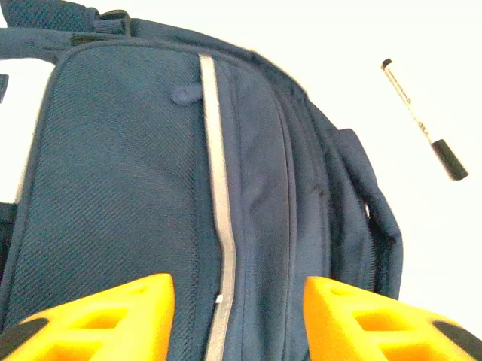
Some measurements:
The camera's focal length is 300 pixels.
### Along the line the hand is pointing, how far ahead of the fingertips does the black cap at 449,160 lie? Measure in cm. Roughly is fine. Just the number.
19

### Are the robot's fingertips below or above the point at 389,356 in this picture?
above

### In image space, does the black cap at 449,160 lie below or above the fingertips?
above

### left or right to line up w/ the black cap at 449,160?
right

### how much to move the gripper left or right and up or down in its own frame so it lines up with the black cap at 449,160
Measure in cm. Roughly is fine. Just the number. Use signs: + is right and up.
(20, -3)

